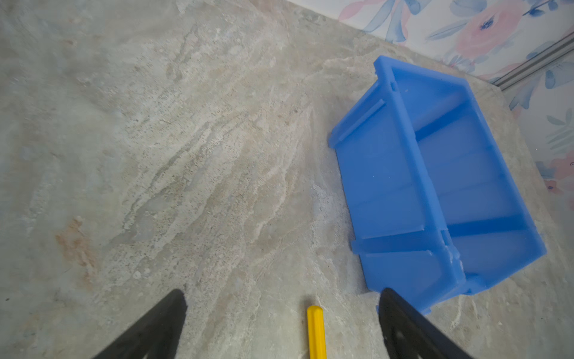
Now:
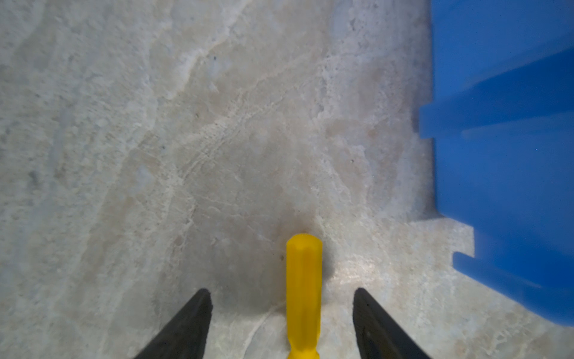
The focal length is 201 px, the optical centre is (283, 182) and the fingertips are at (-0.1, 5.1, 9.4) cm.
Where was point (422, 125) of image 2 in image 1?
[353, 248]
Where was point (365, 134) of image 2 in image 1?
[331, 253]
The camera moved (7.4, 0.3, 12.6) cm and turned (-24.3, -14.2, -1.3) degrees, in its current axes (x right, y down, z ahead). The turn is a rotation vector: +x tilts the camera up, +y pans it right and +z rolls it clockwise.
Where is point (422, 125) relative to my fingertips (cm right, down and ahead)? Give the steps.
Same point in image 1: (353, 248)
Lens distortion: small, but non-square pixels can throw off triangulation
Depth ~ 10.2 cm
Right of the camera ~ 7.1 cm
Down from the camera ~ -2.7 cm
Offset = (right, down, depth) - fingertips = (7.1, -2.7, 10.2) - (-0.1, 5.1, 9.4) = (7.2, -7.8, 0.8) cm
Is that point where the fingertips would close? no
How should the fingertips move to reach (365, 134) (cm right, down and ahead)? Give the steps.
Same point in image 1: (331, 253)
Lens distortion: small, but non-square pixels can throw off triangulation
Depth ~ 10.7 cm
Right of the camera ~ 4.4 cm
Down from the camera ~ -2.4 cm
Offset = (right, down, depth) - fingertips = (4.4, -2.4, 10.7) - (-0.1, 5.1, 9.4) = (4.5, -7.5, 1.3) cm
Is that point where the fingertips would close? no
